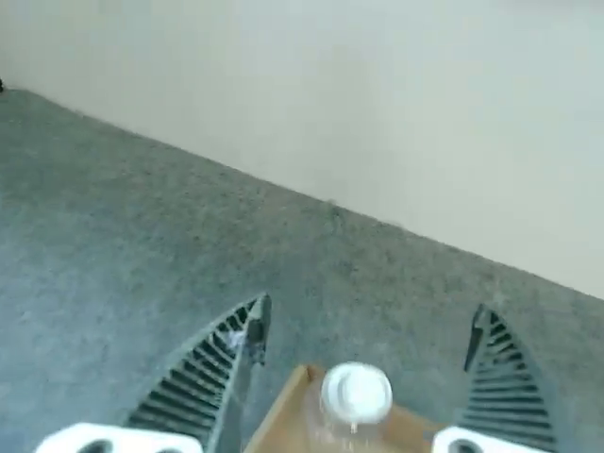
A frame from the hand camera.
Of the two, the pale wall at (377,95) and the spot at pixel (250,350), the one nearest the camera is the spot at pixel (250,350).
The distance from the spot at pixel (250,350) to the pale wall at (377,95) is 238mm.
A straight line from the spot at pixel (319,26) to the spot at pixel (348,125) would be 76mm long.
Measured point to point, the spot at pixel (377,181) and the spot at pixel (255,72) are 132mm apart.
